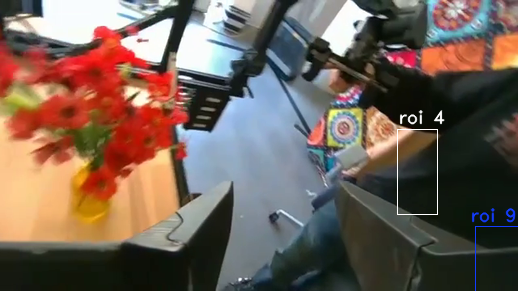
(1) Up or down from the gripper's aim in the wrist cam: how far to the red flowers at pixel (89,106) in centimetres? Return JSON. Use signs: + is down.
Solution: {"down_cm": -1.0}
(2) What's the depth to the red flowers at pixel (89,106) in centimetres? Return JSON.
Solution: {"result_cm": 24.1}
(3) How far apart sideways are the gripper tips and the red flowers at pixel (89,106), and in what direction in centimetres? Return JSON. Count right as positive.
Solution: {"right_cm": -17.0}
